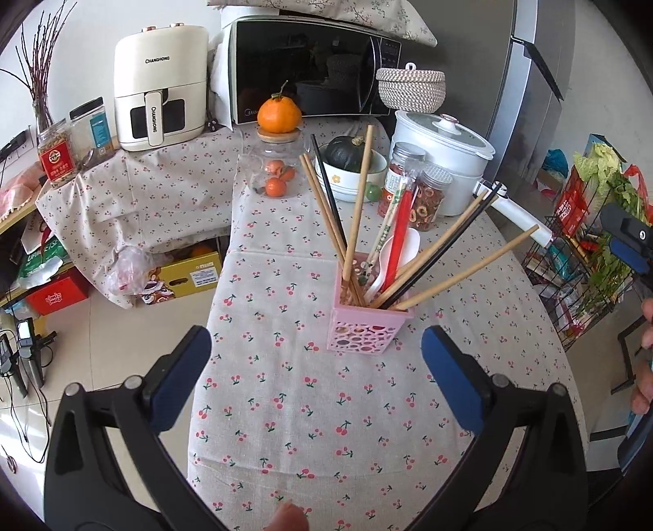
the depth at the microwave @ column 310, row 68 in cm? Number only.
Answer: 45.1
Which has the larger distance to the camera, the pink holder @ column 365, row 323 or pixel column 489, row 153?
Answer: pixel column 489, row 153
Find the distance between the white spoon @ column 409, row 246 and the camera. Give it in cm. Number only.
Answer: 24.1
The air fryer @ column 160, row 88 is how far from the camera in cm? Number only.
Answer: 35.8
